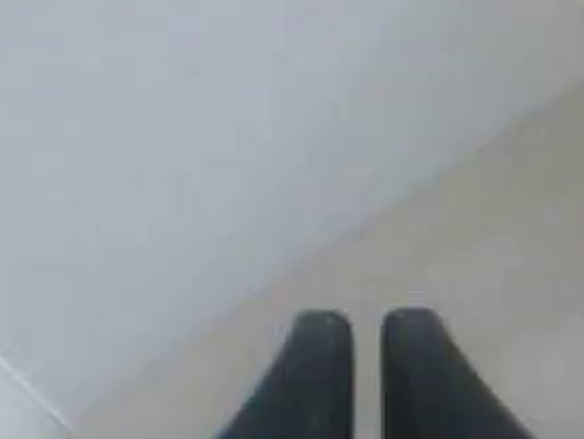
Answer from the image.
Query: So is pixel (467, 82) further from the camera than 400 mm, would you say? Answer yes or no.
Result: yes
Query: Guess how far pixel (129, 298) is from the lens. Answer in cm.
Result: Estimated at 83.3 cm.
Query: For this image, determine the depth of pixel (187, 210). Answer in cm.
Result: It's roughly 78.5 cm from the lens.
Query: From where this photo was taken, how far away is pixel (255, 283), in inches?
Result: Roughly 31.8 in from the viewpoint.
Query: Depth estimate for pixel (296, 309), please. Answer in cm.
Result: About 70.1 cm from the camera.
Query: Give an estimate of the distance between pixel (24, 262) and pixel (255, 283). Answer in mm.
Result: About 177 mm, straight-line.
